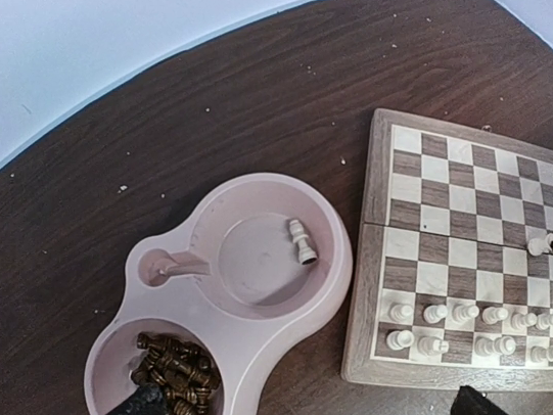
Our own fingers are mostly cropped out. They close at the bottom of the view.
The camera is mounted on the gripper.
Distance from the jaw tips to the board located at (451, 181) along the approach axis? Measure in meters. About 0.263 m
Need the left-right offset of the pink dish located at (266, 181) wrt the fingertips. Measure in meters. Left 0.039 m
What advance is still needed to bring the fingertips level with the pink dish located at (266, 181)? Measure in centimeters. About 23.3 cm
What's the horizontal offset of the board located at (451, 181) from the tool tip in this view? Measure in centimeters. Right 14.6 cm
